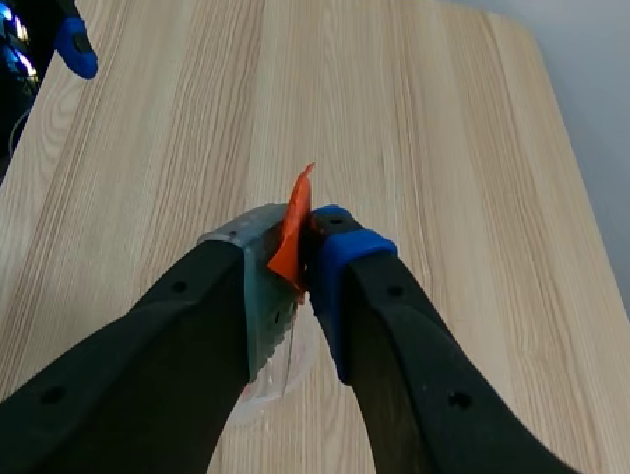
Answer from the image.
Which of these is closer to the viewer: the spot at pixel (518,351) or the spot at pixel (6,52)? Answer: The spot at pixel (518,351).
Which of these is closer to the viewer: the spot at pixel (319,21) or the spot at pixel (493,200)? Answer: The spot at pixel (493,200).
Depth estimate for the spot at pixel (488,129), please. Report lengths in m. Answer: 0.637 meters.
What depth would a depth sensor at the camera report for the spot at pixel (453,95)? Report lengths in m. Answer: 0.655 meters.
